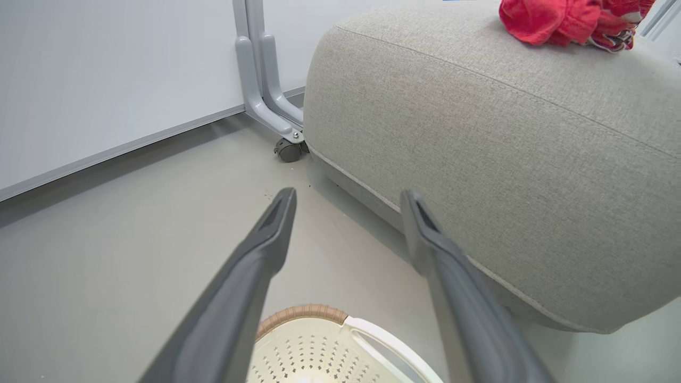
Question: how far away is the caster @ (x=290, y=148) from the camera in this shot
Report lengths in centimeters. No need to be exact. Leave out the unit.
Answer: 61

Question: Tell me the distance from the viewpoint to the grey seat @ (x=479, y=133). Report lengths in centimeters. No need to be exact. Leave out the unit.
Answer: 28

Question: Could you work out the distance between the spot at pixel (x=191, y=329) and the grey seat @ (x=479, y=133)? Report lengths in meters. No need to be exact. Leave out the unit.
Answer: 0.30

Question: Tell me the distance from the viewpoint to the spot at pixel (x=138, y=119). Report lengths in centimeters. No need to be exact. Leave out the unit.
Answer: 50

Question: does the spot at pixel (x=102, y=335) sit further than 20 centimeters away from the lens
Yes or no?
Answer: yes

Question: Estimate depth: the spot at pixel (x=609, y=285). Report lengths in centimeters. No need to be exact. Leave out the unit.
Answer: 25

